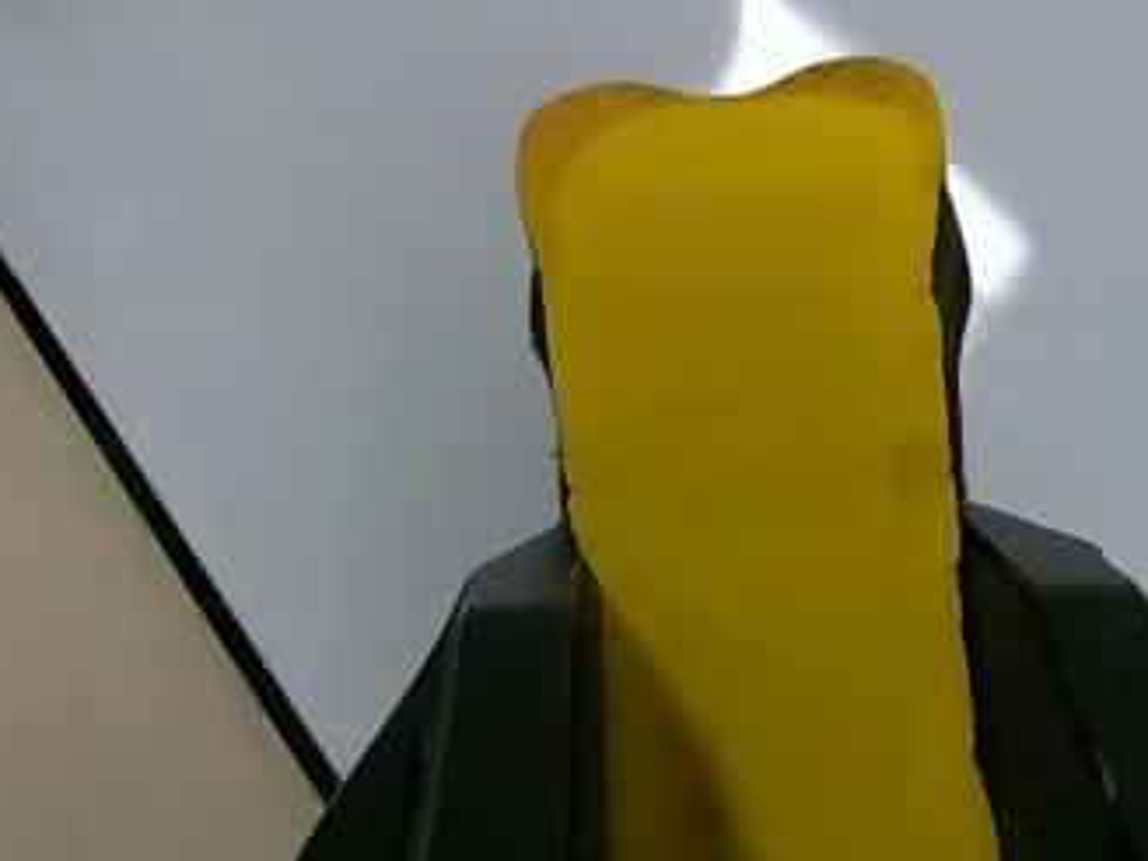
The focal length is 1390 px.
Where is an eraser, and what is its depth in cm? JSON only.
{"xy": [761, 554], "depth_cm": 8.6}
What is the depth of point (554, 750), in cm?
7.1
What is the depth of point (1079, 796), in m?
0.071
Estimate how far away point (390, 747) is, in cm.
7.4
